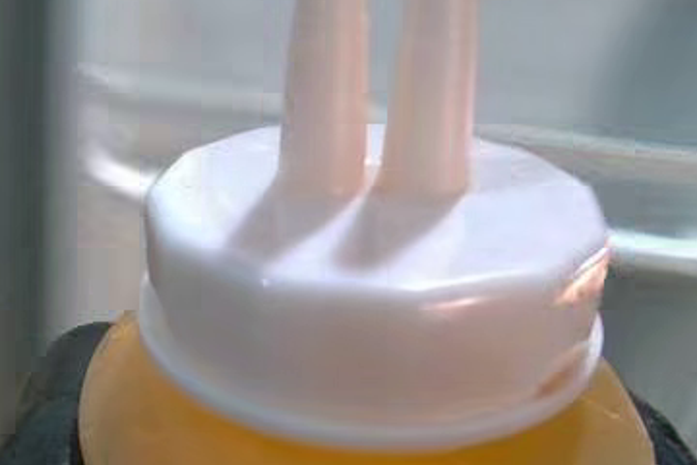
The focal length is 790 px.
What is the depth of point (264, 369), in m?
0.056
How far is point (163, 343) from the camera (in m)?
0.061
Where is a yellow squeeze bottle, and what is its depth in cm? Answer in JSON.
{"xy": [368, 448], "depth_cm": 5.6}
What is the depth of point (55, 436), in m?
0.065
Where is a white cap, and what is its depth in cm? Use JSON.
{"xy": [450, 248], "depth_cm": 5.6}
